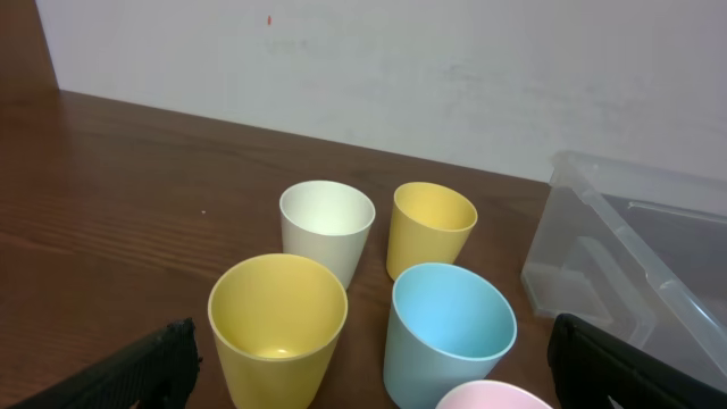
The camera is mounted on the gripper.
The yellow cup at (433, 214) sits 0.358 metres from the camera.
Given the blue cup at (452, 324) and the pink cup at (501, 391), the closer one to the gripper is the pink cup.
The lateral move that lines the hand up with the yellow cup at (433, 214) is 0.066 metres right.
